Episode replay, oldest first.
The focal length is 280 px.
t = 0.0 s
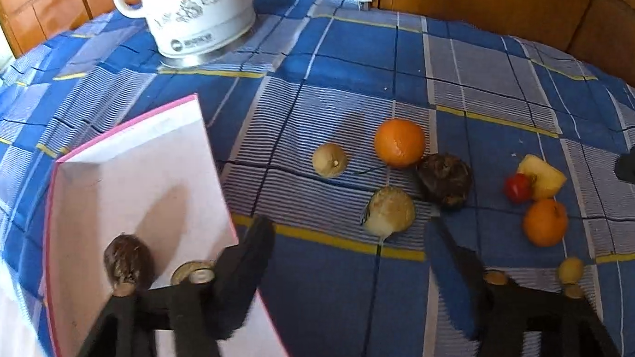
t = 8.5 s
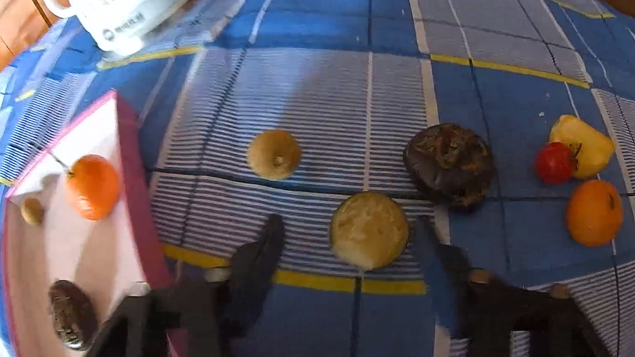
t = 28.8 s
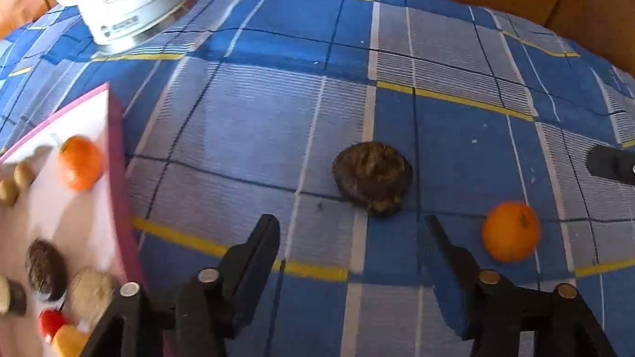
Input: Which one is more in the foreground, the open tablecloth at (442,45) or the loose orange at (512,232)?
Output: the loose orange
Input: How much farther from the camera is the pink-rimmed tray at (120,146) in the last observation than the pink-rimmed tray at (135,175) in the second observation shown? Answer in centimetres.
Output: 2.8 centimetres
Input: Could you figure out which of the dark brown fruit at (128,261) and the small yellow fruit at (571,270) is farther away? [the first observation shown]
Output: the small yellow fruit
